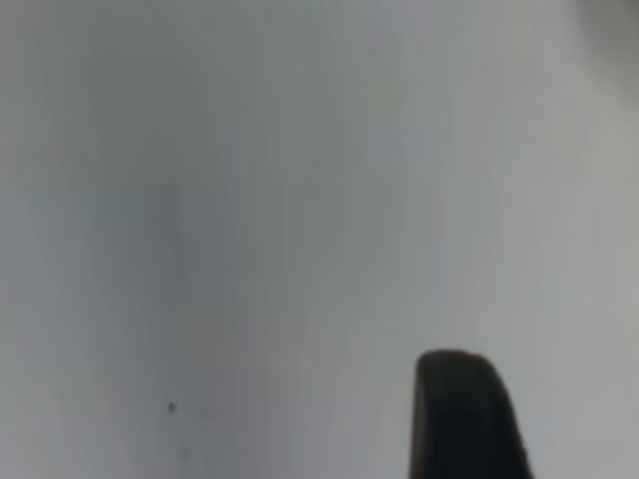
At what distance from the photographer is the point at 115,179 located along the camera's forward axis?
0.54 m

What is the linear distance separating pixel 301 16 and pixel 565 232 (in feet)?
0.49

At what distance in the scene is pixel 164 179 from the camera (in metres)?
0.54

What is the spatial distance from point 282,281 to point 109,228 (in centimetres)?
8.3

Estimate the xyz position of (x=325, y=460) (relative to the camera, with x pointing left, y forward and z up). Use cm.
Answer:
(-0.2, 54.3, -9.8)

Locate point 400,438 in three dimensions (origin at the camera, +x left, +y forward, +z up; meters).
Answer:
(-0.007, 0.107, -0.017)

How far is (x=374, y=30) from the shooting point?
1.737 ft

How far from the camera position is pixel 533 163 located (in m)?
0.53

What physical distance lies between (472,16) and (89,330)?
0.731 ft

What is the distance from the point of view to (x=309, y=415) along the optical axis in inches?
21.36

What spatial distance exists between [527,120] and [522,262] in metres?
0.06

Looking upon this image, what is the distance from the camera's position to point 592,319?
0.53 m

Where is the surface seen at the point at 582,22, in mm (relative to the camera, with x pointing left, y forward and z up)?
(-113, 522, 94)

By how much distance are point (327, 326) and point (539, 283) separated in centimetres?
9.4

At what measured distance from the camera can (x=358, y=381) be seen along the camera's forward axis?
0.54 m

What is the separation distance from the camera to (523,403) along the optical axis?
53.4cm

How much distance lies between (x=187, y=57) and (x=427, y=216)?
0.423 ft

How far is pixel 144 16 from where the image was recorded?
0.54 m
